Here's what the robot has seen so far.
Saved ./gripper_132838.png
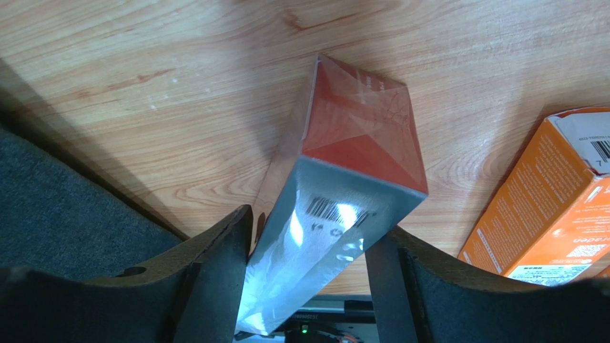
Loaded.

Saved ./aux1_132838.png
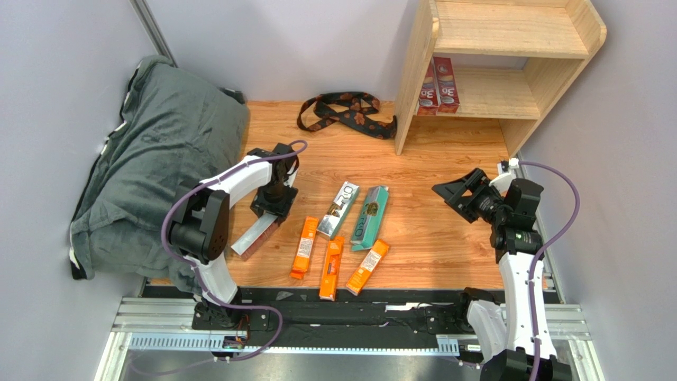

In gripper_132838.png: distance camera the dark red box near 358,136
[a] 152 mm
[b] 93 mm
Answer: [b] 93 mm
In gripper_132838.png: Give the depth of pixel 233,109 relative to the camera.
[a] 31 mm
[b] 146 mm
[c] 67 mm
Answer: [b] 146 mm
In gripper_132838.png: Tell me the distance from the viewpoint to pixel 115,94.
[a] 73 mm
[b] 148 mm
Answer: [b] 148 mm
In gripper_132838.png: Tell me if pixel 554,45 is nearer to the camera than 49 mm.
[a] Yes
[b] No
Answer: [b] No
